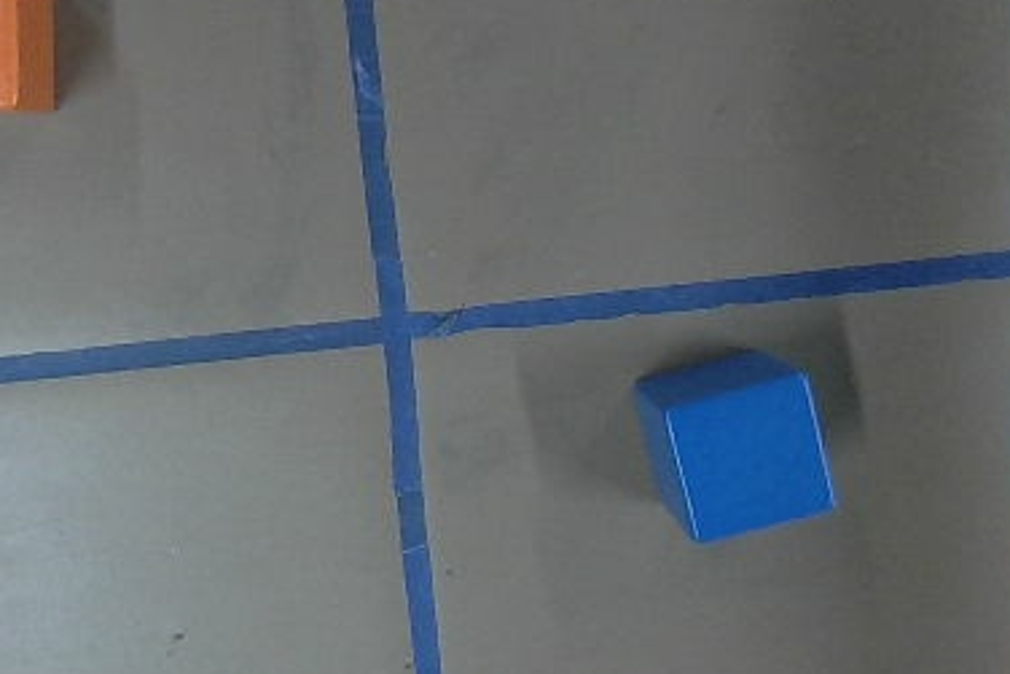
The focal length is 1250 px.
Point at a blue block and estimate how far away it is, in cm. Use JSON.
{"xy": [731, 425], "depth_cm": 41.1}
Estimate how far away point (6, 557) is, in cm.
46.9
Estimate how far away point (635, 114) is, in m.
0.445
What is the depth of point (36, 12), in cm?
41.5
